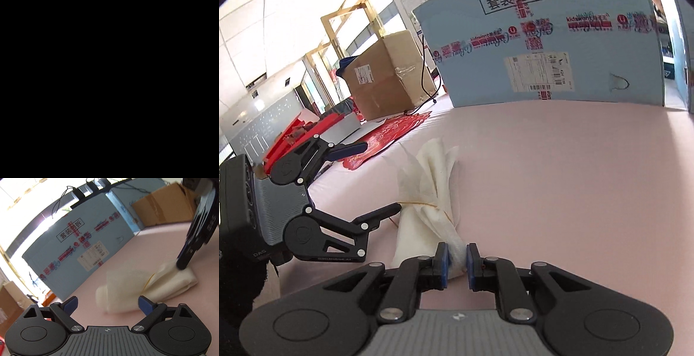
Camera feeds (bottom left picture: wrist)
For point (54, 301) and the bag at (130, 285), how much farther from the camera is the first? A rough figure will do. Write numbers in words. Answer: Fourteen inches
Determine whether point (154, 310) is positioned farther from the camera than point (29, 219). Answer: Nope
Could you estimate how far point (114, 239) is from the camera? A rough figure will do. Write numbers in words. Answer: Nineteen inches
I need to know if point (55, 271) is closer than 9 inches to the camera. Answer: Nope
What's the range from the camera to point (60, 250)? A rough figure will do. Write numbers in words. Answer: Sixteen inches
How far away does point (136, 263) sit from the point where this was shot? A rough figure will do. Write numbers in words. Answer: Eleven inches
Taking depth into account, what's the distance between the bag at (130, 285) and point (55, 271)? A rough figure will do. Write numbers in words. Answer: Fourteen inches
